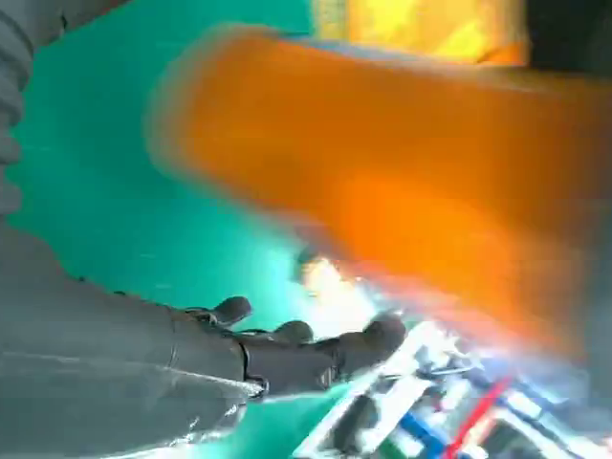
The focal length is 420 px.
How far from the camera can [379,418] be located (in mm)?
848

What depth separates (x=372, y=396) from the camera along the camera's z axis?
0.847 metres

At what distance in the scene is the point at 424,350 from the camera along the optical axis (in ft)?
2.902

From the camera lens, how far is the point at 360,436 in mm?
808

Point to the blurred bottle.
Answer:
(393,172)

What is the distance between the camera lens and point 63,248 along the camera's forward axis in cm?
26.7

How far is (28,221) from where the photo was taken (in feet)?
0.804
